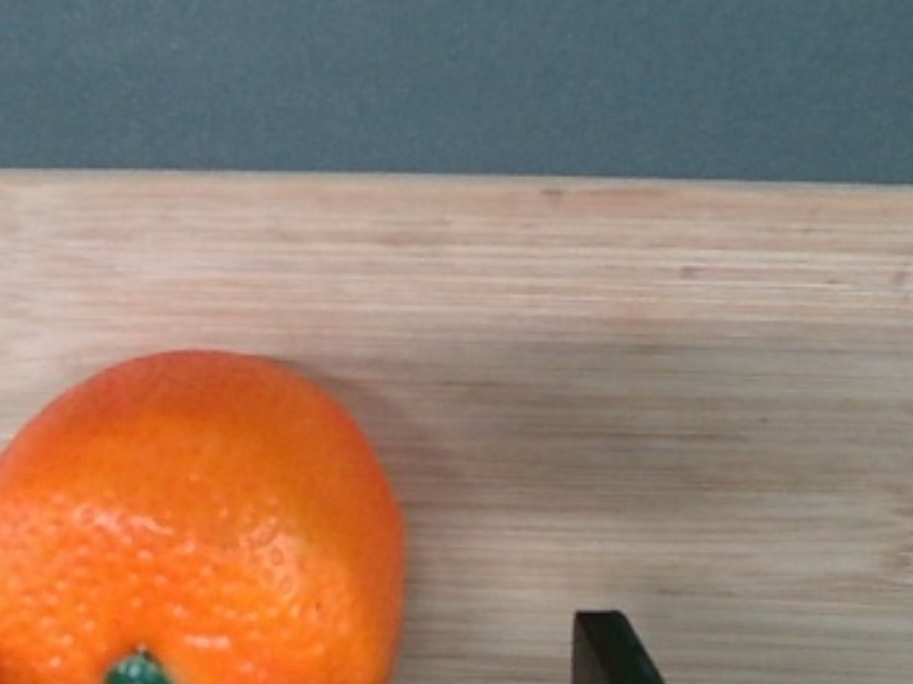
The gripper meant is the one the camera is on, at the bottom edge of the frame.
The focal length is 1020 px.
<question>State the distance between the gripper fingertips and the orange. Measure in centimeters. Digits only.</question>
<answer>4.3</answer>
